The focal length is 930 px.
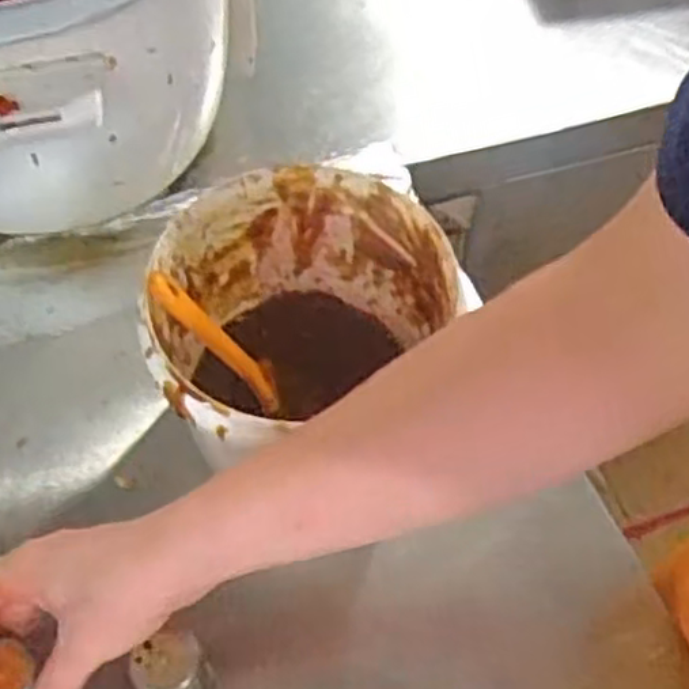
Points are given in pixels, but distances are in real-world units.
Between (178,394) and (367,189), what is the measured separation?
0.590 ft

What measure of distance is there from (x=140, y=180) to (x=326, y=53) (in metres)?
0.256

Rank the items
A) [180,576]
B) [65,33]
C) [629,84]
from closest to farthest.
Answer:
[180,576] → [65,33] → [629,84]

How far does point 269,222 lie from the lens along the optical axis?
61.4 centimetres

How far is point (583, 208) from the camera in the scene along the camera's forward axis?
0.941 meters

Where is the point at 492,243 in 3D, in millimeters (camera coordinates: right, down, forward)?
(148, -102, 947)

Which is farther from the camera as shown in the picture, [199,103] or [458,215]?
[458,215]

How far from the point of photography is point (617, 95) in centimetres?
83.9

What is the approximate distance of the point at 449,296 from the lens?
1.859ft

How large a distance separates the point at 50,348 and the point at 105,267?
84 millimetres

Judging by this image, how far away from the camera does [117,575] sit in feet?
1.471

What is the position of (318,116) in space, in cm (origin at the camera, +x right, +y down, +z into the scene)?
(-2.3, -20.1, 81.6)

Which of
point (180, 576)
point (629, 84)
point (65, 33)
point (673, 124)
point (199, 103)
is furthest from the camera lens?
point (629, 84)

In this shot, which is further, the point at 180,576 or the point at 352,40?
the point at 352,40

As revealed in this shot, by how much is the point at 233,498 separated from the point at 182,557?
0.041m

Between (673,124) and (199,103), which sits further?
(199,103)

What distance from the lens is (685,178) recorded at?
1.060ft

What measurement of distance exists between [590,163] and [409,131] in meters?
0.187

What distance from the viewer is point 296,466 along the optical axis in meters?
0.434

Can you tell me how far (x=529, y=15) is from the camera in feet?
3.013

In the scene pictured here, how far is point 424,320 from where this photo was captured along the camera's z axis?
615 millimetres

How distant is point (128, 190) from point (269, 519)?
13.60 inches

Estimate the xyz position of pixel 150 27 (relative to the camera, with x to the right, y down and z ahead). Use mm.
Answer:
(-126, -205, 593)
